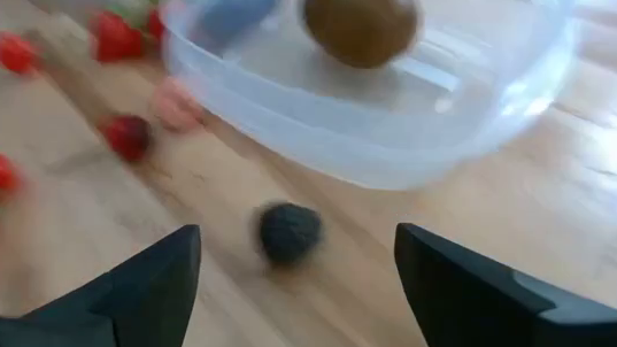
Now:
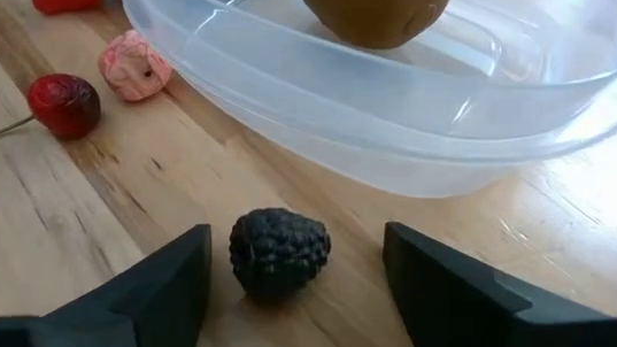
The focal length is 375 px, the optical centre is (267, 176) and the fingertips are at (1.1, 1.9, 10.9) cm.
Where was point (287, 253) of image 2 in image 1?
[293, 232]
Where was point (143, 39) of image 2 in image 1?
[178, 83]
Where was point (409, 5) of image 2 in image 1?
[388, 31]
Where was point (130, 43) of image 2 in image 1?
[169, 86]
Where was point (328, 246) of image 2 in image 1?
[323, 228]
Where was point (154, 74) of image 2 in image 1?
[192, 110]
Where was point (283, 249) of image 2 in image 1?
[290, 230]
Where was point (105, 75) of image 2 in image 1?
[153, 111]
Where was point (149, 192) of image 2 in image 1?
[194, 198]
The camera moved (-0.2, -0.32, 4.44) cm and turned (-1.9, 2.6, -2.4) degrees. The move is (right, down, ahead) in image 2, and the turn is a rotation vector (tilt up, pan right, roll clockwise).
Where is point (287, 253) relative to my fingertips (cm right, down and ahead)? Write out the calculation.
In image 1: (293, 232)
Lens distortion: small
Without the rotation = (293, 232) rotated by (1.9, -2.6, 2.4) degrees = (274, 220)
Shift in y = 220 − 253 = -33 px
Pixels from centre = 220 − 176 = 44 px
Depth = (focal length × move down − pixels from centre × move ahead) ÷ shift = (375 × (-0.32) − 44 × 4.44) ÷ (-33) = (-120 − 195.36) ÷ (-33) = -315.36 ÷ (-33) = 9.6 cm
Right of the camera = (x − centre x) × depth ÷ focal length = (287 − 267) × 9.6 ÷ 375 = 0.5 cm
Down from the camera = (y − centre y) × depth ÷ focal length = (253 − 176) × 9.6 ÷ 375 = 2.0 cm
Offset = (right, down, depth) − fingertips = (0.5, 2.0, 9.6) − (1.1, 1.9, 10.9) = (-0.6, 0.1, -1.3) cm
Is that point where the fingertips would close? yes
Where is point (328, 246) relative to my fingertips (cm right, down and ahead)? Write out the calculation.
In image 1: (323, 228)
Lens distortion: small
Without the rotation = (323, 228) rotated by (1.9, -2.6, 2.4) degrees = (304, 217)
Shift in y = 217 − 246 = -29 px
Pixels from centre = 217 − 176 = 41 px
Depth = (focal length × move down − pixels from centre × move ahead) ÷ shift = (375 × (-0.32) − 41 × 4.44) ÷ (-29) = (-120 − 182.04) ÷ (-29) = -302.04 ÷ (-29) = 10.4 cm
Right of the camera = (x − centre x) × depth ÷ focal length = (328 − 267) × 10.4 ÷ 375 = 1.7 cm
Down from the camera = (y − centre y) × depth ÷ focal length = (246 − 176) × 10.4 ÷ 375 = 1.9 cm
Offset = (right, down, depth) − fingertips = (1.7, 1.9, 10.4) − (1.1, 1.9, 10.9) = (0.6, 0.0, -0.5) cm
Is that point where the fingertips would close? yes
